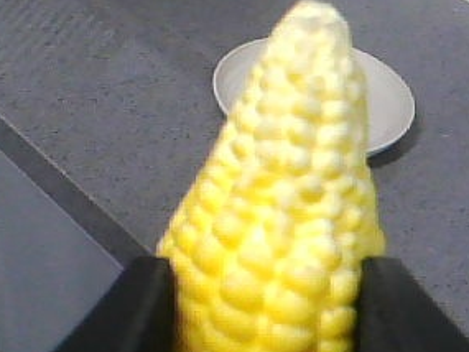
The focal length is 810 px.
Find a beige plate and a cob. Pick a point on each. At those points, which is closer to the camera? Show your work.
Beige plate: pixel (390, 102), depth: about 84.2 cm
Cob: pixel (273, 229), depth: about 10.4 cm
Compare the depths: 10.4 < 84.2
Closer: cob
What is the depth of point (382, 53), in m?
0.95
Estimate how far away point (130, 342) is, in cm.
8.8
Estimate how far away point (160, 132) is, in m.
0.79
